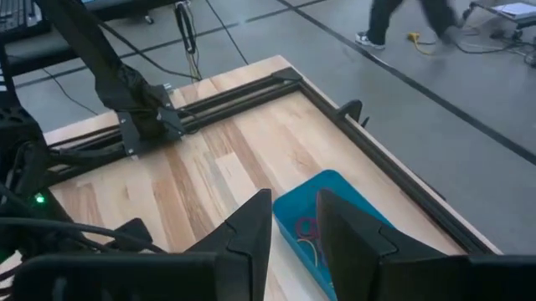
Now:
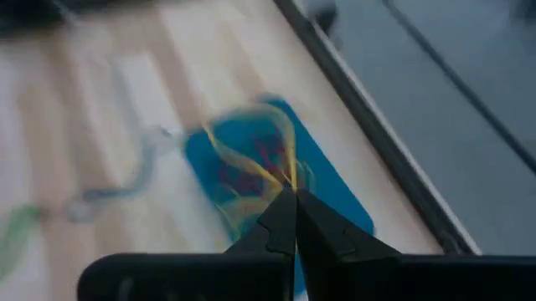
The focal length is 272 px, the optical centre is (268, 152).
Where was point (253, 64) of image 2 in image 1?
[306, 150]
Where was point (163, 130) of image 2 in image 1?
hidden
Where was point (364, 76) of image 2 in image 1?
[399, 145]
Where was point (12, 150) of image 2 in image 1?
[155, 225]
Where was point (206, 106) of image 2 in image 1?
[278, 183]
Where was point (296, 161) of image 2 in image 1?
hidden
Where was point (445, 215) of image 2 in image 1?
[486, 247]
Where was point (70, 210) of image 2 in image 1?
hidden
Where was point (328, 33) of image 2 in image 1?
[358, 120]
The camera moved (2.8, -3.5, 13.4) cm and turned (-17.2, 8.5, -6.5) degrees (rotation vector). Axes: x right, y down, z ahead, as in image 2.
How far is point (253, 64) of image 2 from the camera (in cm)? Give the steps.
Same point in image 1: (306, 150)
Lens distortion: small
Without the rotation = (306, 150) rotated by (17.2, -8.5, 6.5) degrees = (271, 68)
Disparity in x = 271 - 253 = 18 px
Pixels from centre = 271 - 268 = 3 px
Depth = (focal length × move right - pixels from centre × move ahead) / disparity = (272 × 2.8 - 3 × 13.4) / 18 = (761.6 - 40.2) / 18 = 721.4 / 18 = 40.1 cm
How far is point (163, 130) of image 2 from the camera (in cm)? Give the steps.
Same point in image 1: hidden, so can't triangulate
Estimated depth ≈ 34.5 cm
